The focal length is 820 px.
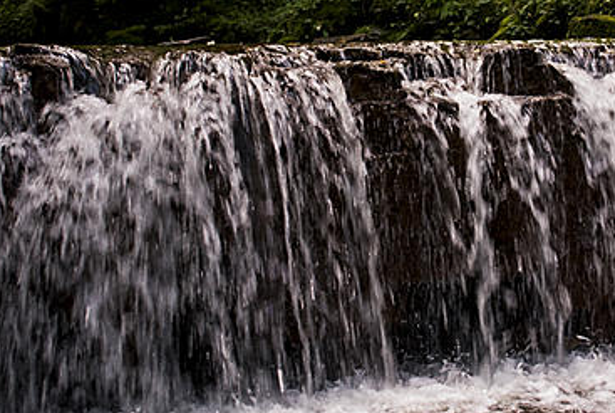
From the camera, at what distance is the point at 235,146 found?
6030mm

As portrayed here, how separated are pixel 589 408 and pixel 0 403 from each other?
12.1 feet

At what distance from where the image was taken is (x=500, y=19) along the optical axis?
10.4 meters

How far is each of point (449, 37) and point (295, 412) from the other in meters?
6.67

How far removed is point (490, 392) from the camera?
539cm

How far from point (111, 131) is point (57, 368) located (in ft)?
5.20

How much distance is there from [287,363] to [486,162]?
2.04 metres

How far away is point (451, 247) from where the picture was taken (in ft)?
19.9

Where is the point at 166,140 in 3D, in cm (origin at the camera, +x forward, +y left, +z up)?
(598, 97, 48)

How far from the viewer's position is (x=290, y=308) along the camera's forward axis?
5.93 meters

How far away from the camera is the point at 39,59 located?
20.0ft

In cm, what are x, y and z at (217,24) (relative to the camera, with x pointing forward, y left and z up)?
(1343, 145, 297)

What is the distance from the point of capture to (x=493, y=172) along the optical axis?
612cm

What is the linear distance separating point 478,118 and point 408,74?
671 mm

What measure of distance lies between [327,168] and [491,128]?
4.26ft

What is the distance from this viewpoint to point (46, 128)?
600 cm

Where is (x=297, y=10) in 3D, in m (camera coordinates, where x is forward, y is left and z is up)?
(12.39, 0.15, 2.98)

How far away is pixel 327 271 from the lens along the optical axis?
237 inches
